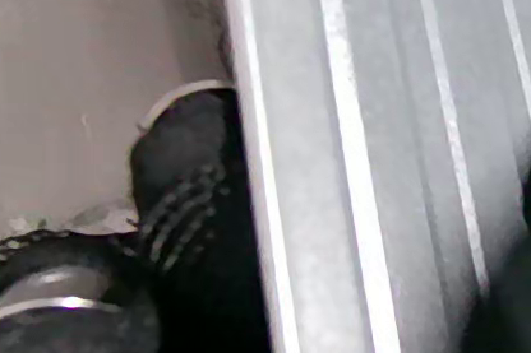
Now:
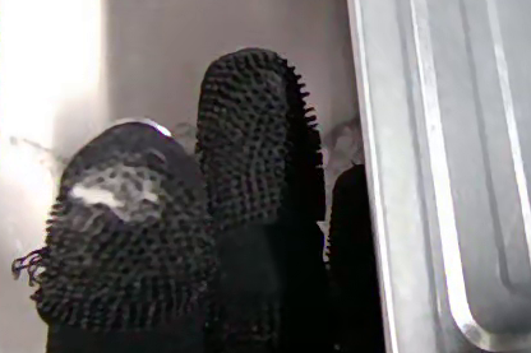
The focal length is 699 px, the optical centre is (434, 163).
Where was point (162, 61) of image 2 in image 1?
out of view
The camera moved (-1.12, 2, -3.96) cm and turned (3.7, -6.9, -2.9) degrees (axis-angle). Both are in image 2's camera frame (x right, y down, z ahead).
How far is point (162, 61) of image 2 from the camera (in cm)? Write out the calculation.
Same point in image 1: out of view, so can't triangulate
Depth by eye ~ 17.2 cm
